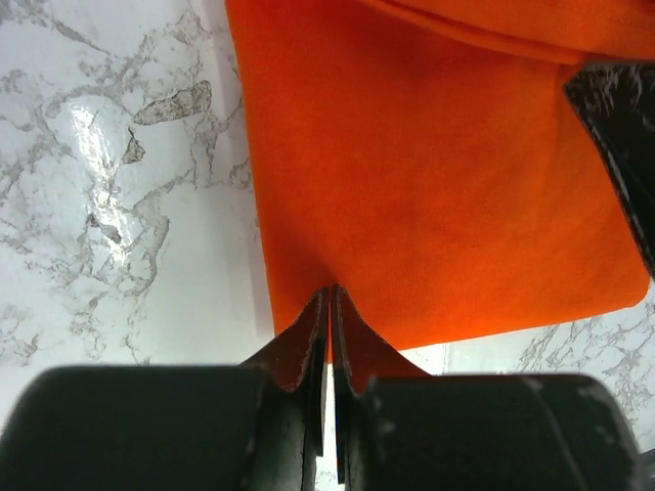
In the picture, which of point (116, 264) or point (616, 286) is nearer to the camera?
point (116, 264)

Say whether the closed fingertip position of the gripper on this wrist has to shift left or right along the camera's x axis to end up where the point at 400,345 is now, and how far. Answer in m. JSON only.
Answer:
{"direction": "right", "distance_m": 0.031}

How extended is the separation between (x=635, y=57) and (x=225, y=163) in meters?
0.160

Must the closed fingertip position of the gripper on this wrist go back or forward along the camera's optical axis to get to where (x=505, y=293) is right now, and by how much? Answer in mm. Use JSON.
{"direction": "forward", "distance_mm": 32}

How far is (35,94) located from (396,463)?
144mm

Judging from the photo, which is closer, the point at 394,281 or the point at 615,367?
the point at 394,281

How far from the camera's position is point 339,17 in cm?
12.5

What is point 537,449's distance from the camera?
1.19 inches

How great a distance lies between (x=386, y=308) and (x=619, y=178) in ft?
0.307

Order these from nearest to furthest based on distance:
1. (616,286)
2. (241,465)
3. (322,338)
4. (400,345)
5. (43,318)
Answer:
(241,465) → (322,338) → (43,318) → (400,345) → (616,286)

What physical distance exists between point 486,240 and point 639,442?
0.969 ft

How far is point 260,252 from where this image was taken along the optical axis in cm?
16.1

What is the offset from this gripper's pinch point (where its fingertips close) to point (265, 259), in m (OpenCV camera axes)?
(-0.024, -0.014, 0.005)

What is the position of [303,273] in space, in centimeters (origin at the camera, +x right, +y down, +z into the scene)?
(-1.1, 1.0, 15.4)

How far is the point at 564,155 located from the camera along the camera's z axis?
163mm

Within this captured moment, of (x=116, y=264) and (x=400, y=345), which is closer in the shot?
(x=116, y=264)

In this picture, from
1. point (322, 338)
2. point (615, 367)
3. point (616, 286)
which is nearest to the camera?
point (322, 338)

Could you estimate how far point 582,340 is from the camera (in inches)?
9.84

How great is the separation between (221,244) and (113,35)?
0.076 metres

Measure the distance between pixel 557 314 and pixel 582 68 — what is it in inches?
4.40

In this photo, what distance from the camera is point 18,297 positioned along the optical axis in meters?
0.139

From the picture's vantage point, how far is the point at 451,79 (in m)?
0.141

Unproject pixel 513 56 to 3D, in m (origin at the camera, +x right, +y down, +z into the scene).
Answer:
(0.065, -0.069, 0.143)

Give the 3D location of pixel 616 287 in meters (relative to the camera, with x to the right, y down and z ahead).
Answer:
(0.142, 0.020, 0.198)

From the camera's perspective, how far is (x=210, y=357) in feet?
0.565

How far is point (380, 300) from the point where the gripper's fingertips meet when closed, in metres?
0.026

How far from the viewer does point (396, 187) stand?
0.494 ft
